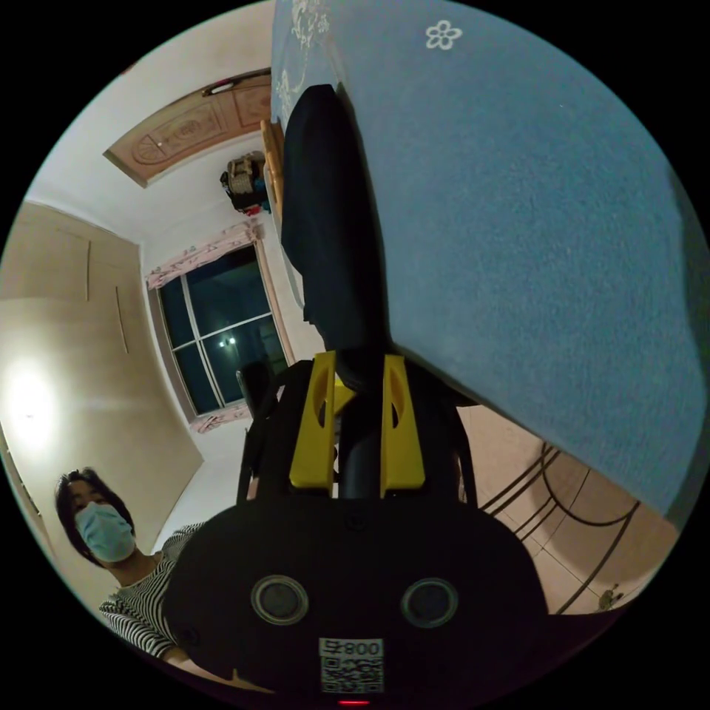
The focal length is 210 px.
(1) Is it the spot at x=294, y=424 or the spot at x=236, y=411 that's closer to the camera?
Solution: the spot at x=294, y=424
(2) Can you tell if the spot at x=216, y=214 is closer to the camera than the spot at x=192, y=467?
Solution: yep
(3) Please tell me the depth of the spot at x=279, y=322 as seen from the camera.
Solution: around 2.85 m
